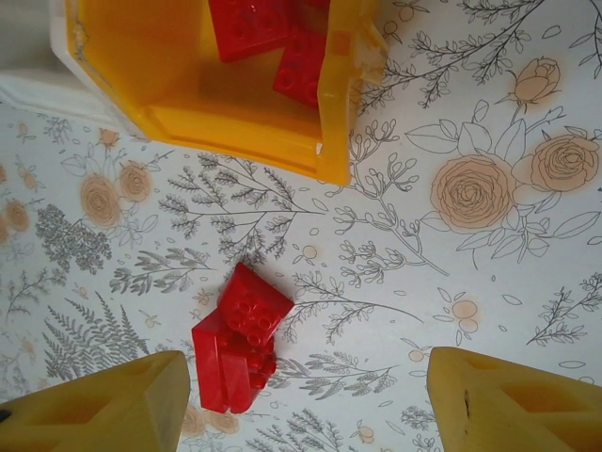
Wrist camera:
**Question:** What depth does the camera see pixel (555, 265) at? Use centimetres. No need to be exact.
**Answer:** ~18 centimetres

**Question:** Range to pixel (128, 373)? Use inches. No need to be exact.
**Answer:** ~3 inches

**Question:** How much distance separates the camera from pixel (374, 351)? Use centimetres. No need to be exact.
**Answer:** ~23 centimetres

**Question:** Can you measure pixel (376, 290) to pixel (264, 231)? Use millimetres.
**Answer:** ~79 millimetres

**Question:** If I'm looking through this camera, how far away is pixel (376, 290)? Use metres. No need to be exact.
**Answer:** ~0.22 metres

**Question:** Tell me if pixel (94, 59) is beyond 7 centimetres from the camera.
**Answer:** yes

